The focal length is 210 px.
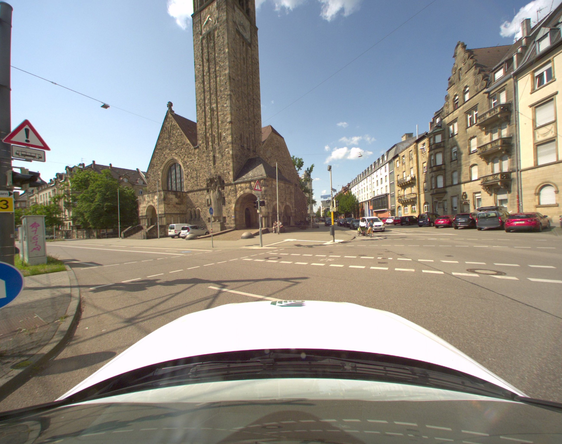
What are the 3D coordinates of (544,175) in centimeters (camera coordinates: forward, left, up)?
(1945, -2405, 412)

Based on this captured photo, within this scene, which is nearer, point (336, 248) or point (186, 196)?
point (336, 248)

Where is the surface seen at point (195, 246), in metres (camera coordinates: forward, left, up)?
(16.52, 7.07, -1.97)

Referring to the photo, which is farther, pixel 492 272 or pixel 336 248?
pixel 336 248

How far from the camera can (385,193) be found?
57031 millimetres

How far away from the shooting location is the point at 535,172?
20218 mm

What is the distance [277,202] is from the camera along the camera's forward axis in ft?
89.5

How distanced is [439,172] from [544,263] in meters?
33.2

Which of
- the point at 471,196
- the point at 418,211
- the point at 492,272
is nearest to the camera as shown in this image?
the point at 492,272

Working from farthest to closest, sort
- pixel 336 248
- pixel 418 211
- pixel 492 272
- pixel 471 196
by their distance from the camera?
pixel 418 211
pixel 471 196
pixel 336 248
pixel 492 272

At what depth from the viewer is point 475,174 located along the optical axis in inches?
1091

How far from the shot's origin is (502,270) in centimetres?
575

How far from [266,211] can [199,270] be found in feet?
61.0

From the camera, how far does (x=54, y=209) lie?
119 feet

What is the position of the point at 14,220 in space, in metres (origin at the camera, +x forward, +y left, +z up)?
(50.53, 65.00, 0.03)

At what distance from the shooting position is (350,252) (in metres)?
10.2

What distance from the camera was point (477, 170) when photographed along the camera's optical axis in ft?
89.4

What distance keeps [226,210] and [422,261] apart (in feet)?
82.8

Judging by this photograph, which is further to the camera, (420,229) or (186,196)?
(186,196)

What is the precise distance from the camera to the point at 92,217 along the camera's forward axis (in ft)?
116

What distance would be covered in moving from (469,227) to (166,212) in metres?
38.0

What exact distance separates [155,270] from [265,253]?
5130 mm

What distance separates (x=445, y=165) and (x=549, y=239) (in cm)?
2556
